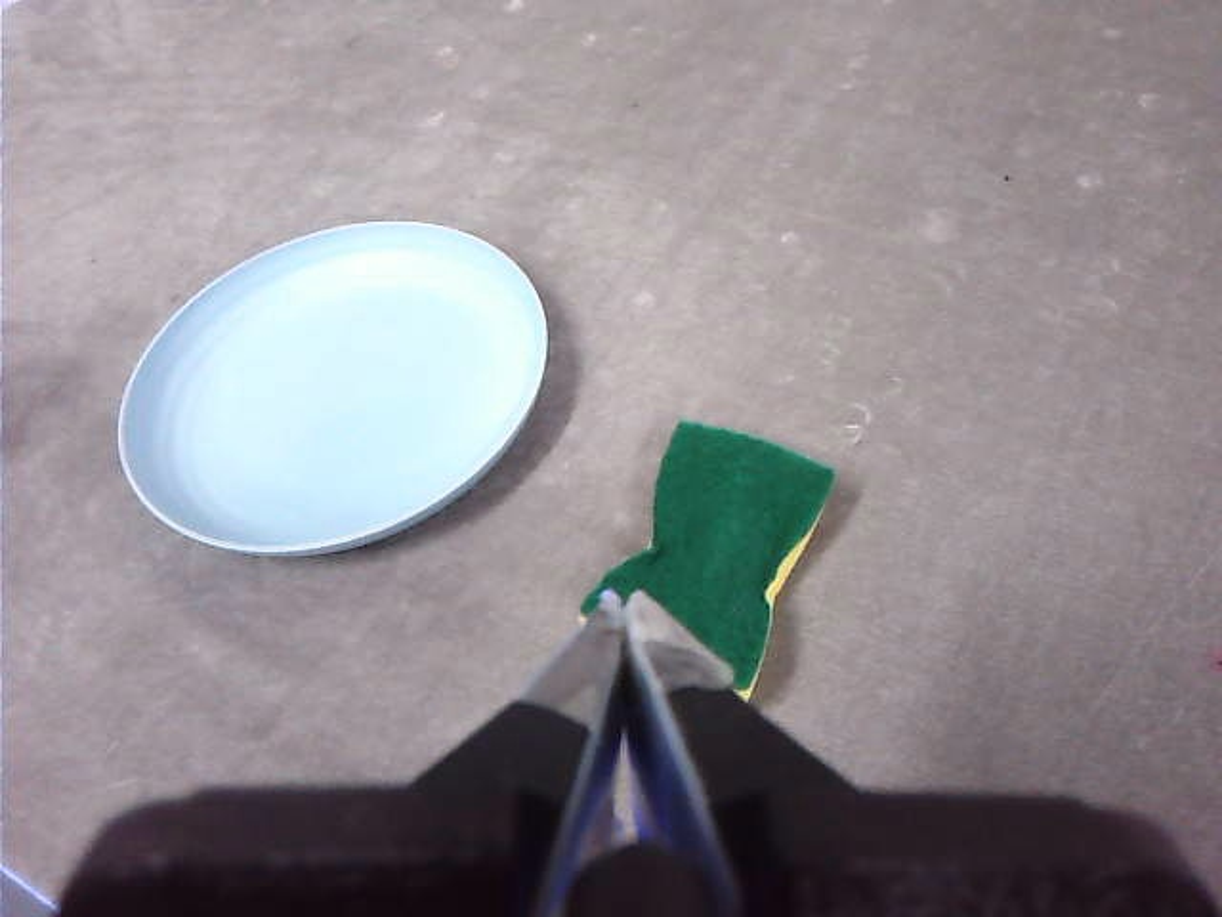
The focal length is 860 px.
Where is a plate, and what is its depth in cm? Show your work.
Position in the image: (338, 383)
Opposite edges: (120, 462), (545, 320)
Span in the image = sqrt((545 - 120)^2 + (462 - 320)^2) = 448 px
True span ≈ 19.8 cm
Depth = focal length * true span / span in the image = 860 * 19.8 / 448 = 38.0 cm
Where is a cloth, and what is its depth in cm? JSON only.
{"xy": [736, 537], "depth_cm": 31.7}
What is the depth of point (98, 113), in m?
0.599
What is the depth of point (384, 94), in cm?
57.4
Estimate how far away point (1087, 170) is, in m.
0.458
